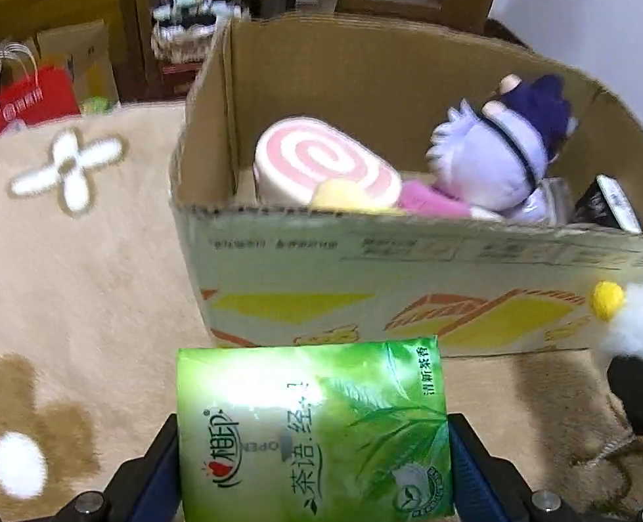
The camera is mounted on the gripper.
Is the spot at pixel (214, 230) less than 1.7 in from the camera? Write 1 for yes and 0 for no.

0

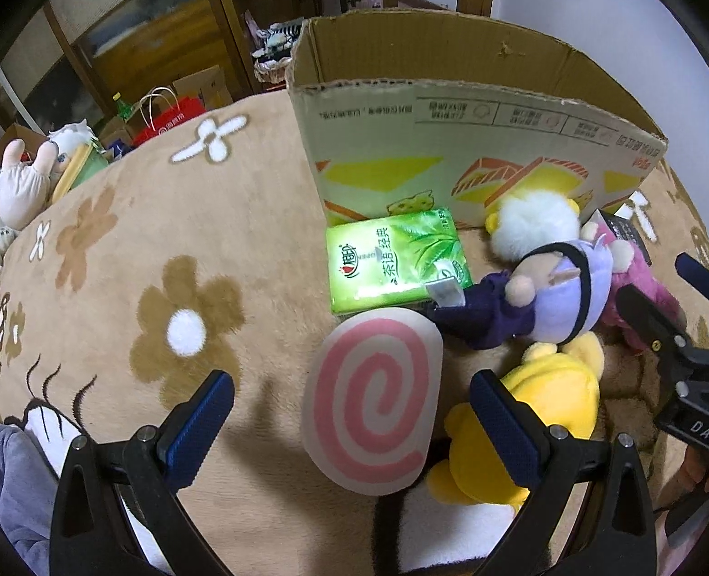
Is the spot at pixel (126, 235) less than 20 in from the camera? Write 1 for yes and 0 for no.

1

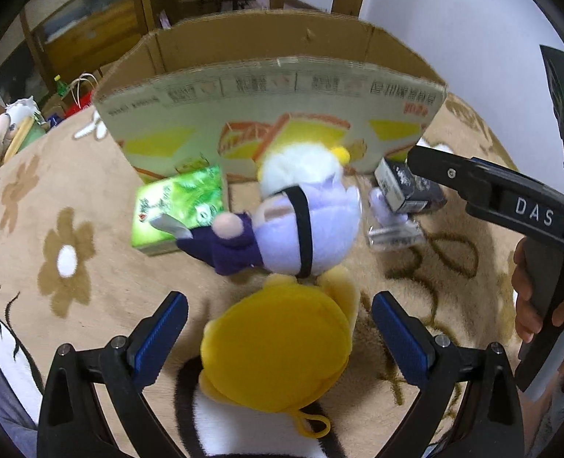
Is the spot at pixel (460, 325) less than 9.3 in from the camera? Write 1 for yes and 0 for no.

1

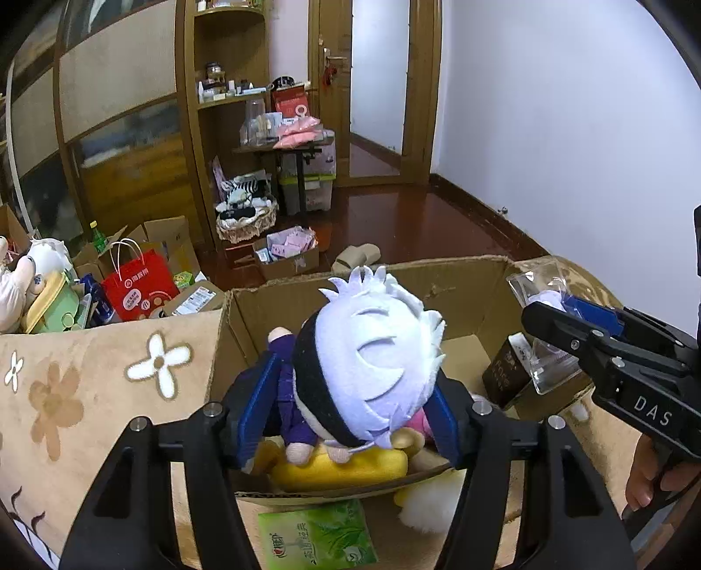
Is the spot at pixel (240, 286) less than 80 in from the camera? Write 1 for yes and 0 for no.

1

